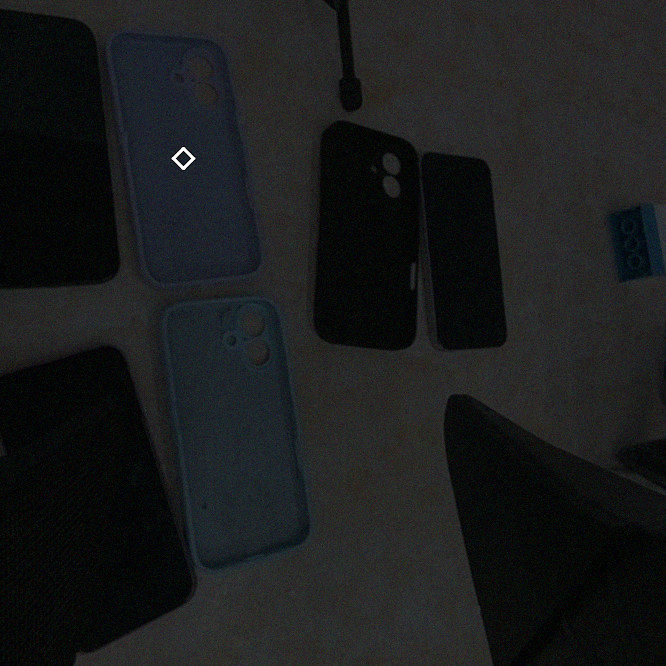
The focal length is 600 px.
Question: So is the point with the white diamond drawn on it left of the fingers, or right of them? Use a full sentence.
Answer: In the photo, the point with the white diamond drawn on it is found to the left of the gripper.

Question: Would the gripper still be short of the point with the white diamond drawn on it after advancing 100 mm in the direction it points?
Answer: Yep

